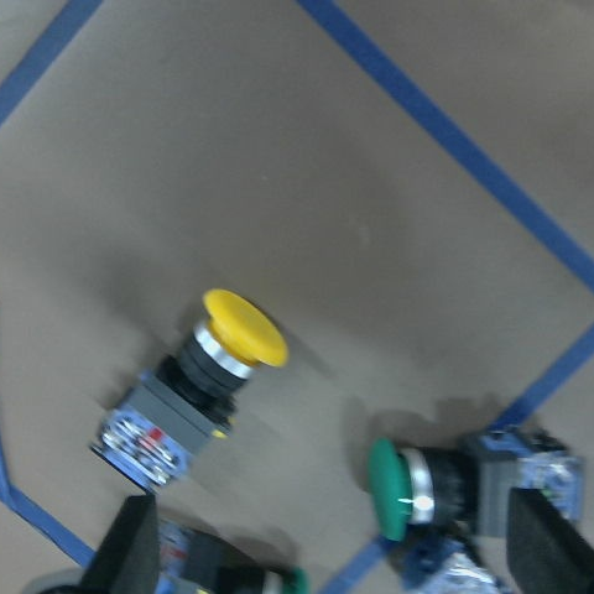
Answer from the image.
If I drag the yellow-capped button at pixel (239, 327) straight toward the green button at pixel (387, 469), which way does it move in the image, right or left?
Answer:
right
With x set to the yellow-capped button at pixel (239, 327)'s center column, would img[:, :x] contain the green button at pixel (387, 469)'s center?
Answer:
no
